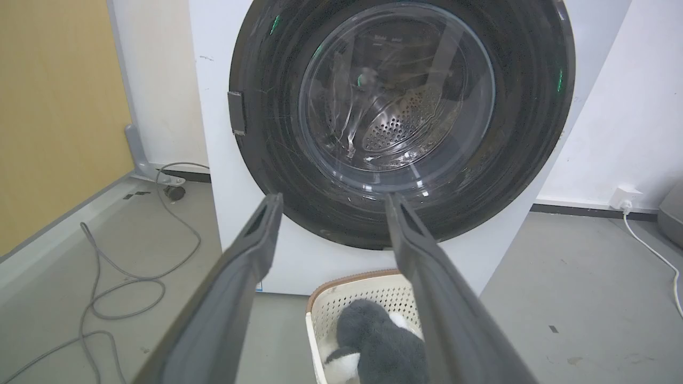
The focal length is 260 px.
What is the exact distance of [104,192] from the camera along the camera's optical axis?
85.6cm

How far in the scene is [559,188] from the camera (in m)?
1.088

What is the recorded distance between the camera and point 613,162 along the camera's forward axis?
1.035 meters

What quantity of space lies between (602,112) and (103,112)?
175.3 cm

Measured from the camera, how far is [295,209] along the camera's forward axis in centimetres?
46.3

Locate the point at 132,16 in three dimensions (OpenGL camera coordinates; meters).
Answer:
(-0.667, 0.545, -0.796)

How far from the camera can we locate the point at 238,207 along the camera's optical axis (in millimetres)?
502

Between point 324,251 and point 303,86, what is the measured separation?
333mm

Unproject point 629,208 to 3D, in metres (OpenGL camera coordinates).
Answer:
(1.263, -0.098, -1.073)

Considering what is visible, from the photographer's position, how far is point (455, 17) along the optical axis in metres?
0.349

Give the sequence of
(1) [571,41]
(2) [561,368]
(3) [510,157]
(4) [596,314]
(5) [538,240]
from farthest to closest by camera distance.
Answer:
(5) [538,240], (4) [596,314], (2) [561,368], (3) [510,157], (1) [571,41]

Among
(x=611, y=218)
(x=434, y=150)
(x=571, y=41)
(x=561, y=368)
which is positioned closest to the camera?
(x=571, y=41)

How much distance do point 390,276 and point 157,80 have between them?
0.998 meters

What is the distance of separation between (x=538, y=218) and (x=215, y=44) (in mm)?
1301

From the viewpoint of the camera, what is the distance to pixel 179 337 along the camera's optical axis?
0.056 meters

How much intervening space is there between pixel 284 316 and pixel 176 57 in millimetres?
886

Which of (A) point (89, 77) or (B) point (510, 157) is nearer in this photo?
(B) point (510, 157)

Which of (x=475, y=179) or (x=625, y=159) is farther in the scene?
(x=625, y=159)

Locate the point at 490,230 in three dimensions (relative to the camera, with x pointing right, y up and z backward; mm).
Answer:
(304, -91, -526)

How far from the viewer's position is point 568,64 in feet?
1.072

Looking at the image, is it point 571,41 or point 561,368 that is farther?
point 561,368

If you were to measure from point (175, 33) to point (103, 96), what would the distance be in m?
0.307

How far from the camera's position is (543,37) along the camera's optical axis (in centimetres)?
32.0
